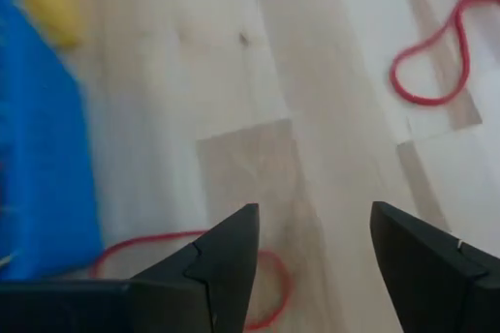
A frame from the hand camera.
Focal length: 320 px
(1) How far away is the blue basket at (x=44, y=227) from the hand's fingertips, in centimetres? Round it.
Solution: 9
